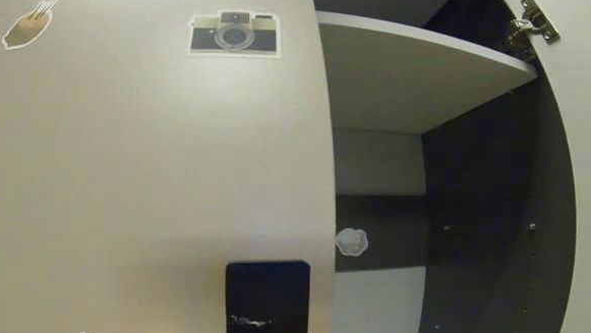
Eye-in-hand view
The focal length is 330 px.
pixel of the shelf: (397, 75)
